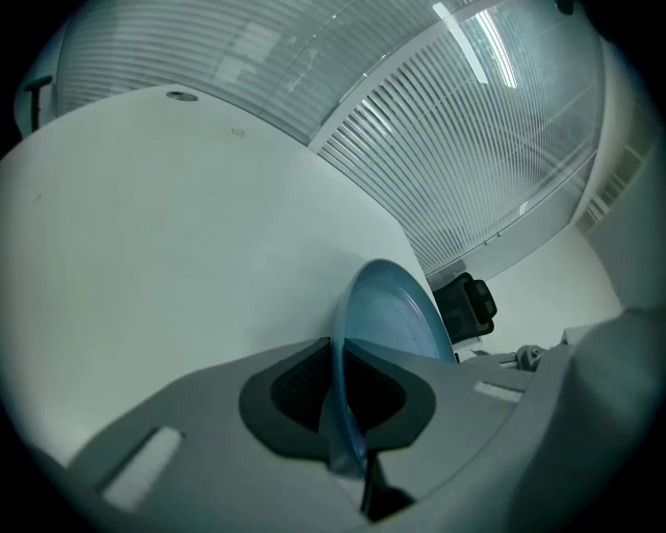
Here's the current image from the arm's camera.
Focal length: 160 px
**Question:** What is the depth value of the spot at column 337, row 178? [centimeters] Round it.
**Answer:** 36

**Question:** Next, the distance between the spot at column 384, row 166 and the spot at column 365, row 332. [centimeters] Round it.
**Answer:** 49

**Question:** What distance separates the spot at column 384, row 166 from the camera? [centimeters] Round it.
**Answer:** 43

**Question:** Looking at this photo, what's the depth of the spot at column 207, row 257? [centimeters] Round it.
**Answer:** 9

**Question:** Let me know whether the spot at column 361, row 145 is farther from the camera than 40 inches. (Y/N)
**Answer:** N.

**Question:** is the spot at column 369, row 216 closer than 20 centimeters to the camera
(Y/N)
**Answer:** N.

